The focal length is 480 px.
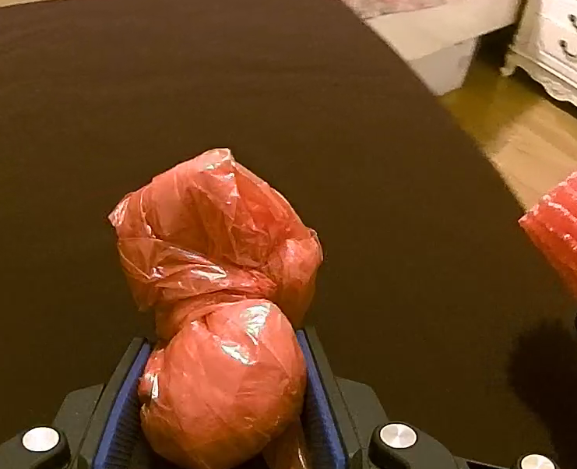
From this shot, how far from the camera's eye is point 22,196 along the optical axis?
0.189 metres

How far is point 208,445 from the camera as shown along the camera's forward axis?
8.9 centimetres

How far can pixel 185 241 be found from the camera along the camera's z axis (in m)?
0.111

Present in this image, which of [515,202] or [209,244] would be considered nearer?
[209,244]

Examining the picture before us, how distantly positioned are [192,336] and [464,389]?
4.24 inches

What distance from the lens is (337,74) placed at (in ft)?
0.992

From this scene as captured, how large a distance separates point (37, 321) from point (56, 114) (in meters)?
0.136

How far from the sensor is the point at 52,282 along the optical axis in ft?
0.531

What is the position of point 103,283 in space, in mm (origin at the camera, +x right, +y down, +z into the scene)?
(-67, 18, 166)

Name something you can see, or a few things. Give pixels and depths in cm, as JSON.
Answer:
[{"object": "knotted red plastic bag", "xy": [220, 322], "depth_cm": 10.1}]

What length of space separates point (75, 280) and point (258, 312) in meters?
0.095

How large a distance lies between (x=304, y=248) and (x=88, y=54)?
0.253m

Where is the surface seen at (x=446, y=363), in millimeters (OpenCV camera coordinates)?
(58, 46, 163)

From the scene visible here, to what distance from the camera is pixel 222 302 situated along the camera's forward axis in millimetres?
107

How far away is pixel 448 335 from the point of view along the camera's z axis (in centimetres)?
17.1

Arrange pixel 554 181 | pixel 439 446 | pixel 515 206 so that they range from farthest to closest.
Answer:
pixel 554 181 > pixel 515 206 > pixel 439 446

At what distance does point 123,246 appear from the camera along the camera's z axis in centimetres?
11.4

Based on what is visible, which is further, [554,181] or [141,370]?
[554,181]
